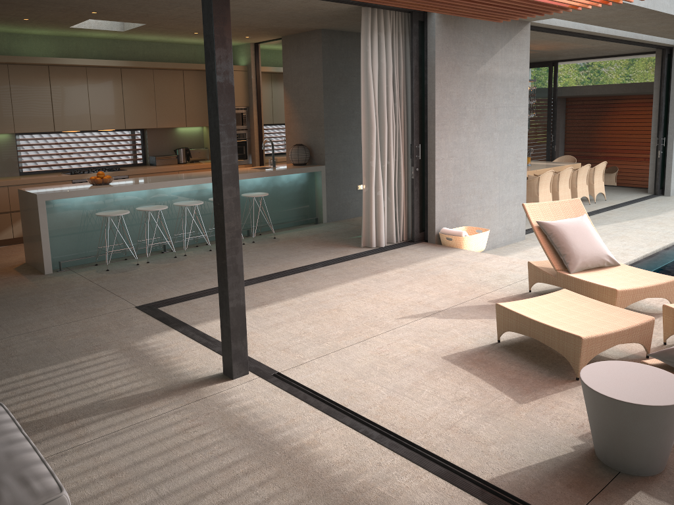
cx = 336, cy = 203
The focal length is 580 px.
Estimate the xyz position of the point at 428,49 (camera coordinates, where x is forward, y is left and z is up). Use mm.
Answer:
(7249, -1144, 1922)

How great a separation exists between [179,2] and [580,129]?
15.8 m

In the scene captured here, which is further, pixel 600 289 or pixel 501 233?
pixel 501 233

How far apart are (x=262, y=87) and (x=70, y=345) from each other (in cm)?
720

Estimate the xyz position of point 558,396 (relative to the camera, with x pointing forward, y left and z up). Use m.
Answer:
(3.46, -1.32, -1.15)

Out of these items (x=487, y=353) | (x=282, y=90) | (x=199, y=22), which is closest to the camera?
(x=487, y=353)

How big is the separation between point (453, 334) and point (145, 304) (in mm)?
2773

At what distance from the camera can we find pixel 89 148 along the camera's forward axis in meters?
9.35

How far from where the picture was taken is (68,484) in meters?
2.70

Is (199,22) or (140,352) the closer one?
(140,352)

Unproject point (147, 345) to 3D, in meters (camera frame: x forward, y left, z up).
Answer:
(4.34, 1.42, -1.06)

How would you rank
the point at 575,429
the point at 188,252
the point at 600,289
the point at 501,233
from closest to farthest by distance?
the point at 575,429 → the point at 600,289 → the point at 188,252 → the point at 501,233

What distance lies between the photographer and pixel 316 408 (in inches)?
132

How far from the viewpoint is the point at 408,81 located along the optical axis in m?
7.45

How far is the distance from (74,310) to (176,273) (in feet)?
4.24

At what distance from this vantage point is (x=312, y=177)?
908 cm

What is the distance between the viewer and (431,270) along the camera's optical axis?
20.6 ft

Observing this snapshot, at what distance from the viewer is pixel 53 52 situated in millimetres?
8726

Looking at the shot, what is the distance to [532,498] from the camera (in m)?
2.56

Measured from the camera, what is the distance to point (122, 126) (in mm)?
9127

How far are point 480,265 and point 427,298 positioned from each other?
132 cm

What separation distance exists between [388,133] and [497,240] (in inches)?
99.9

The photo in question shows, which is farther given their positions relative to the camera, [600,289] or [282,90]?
[282,90]
